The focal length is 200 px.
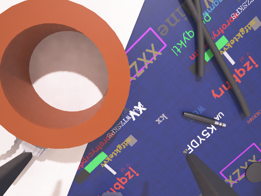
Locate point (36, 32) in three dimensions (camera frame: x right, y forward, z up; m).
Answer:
(-0.072, 0.154, 0.050)

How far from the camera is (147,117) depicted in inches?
8.16

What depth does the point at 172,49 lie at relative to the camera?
19.4cm

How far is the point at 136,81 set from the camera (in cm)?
19.9

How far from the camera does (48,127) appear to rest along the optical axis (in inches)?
6.02

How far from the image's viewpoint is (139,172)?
221mm

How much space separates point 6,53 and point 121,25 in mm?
96

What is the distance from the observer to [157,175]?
8.77 inches

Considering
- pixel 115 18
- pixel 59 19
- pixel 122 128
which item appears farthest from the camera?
pixel 122 128

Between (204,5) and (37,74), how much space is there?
0.169 metres

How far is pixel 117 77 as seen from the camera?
0.480ft

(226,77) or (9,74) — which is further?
(226,77)

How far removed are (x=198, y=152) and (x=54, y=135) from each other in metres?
0.151

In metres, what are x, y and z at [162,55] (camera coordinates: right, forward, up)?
(0.031, 0.195, 0.041)

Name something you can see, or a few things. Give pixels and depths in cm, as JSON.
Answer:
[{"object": "coin", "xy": [253, 172], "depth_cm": 22.7}, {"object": "plug", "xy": [202, 118], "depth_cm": 20.4}]

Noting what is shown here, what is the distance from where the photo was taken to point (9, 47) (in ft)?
0.463

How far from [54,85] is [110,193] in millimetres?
131

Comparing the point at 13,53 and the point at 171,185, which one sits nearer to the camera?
the point at 13,53
